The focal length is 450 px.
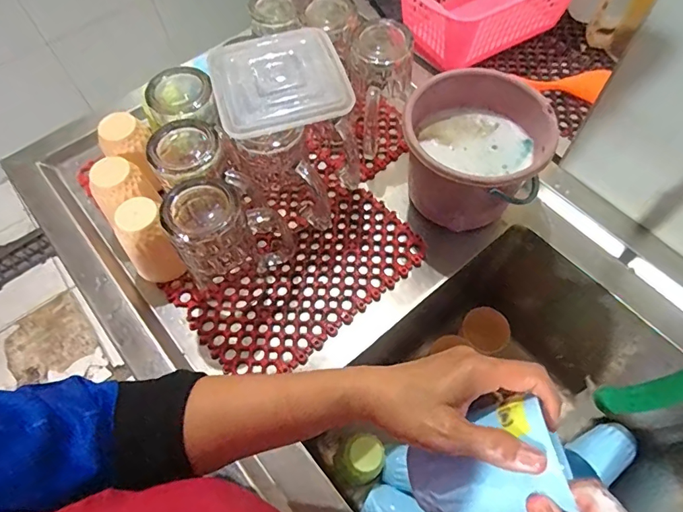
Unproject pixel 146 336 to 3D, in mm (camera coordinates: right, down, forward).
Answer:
(-227, 93, 522)

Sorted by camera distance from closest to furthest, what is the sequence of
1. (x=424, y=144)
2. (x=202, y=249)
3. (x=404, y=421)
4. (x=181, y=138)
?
(x=404, y=421), (x=202, y=249), (x=181, y=138), (x=424, y=144)

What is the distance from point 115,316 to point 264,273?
0.183m

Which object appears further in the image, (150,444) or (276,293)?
(276,293)

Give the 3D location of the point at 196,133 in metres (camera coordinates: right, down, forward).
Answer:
(-0.160, -0.135, 0.498)

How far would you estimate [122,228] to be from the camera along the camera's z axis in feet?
1.644

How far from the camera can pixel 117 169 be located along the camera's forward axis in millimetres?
533

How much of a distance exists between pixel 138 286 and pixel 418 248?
36.6 centimetres

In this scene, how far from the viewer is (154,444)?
339 mm

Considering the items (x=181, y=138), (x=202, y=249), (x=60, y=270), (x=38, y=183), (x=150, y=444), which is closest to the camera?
(x=150, y=444)

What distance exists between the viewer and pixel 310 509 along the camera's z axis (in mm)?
456

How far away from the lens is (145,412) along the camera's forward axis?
33.6 cm

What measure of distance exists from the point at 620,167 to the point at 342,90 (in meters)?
0.363

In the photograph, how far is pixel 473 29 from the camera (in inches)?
26.13

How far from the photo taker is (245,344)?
1.757ft

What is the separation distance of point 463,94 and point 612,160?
20.5 cm

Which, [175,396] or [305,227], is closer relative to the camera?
[175,396]

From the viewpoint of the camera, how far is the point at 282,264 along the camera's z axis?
0.584m

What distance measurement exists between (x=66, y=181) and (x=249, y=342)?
0.382 meters

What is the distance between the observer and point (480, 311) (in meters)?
0.727

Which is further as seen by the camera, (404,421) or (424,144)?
(424,144)

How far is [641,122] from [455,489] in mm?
465

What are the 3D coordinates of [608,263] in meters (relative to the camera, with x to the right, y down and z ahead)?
(0.342, 0.010, 0.577)
